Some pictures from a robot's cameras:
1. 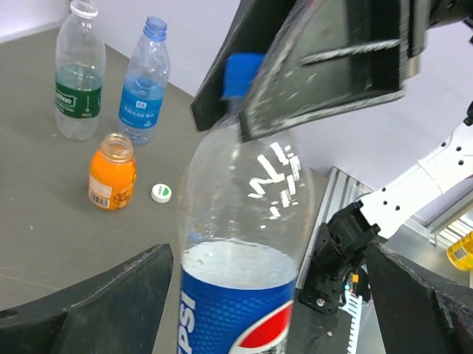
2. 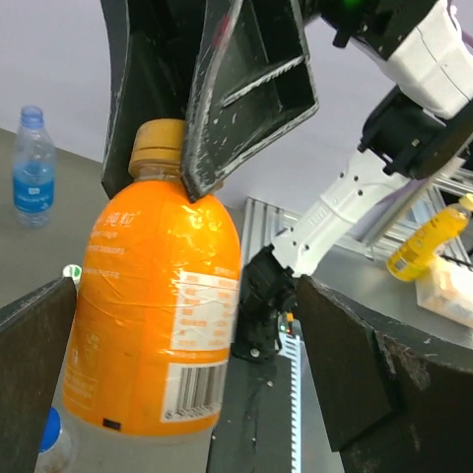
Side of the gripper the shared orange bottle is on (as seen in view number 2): left
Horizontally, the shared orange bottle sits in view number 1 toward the left.
